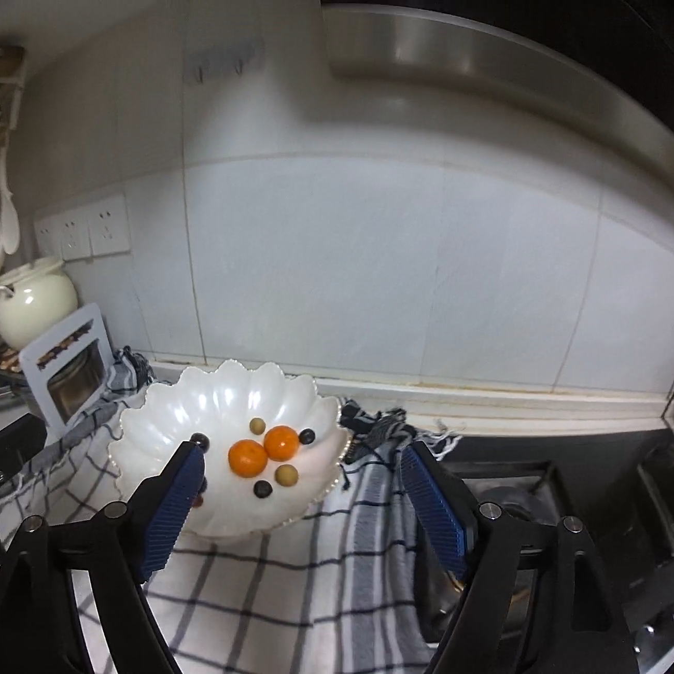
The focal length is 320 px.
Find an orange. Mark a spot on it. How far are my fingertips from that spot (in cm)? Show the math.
Where the fingertips would meet: pixel (305, 444), depth ≈ 12.9 cm
Orange: pixel (247, 454), depth ≈ 35.3 cm
Forward = object depth − fingertip depth = 35.3 − 12.9 = 22.4 cm
Right of the fingertips ≈ -6.5 cm
Down from the fingertips ≈ 7.7 cm
Distance = √(forward² + right² + down²) = √(22.4² + (-6.5)² + 7.7²) = 24.6 cm
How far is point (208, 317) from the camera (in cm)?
46.9
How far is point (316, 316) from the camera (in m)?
0.440
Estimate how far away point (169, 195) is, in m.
0.379
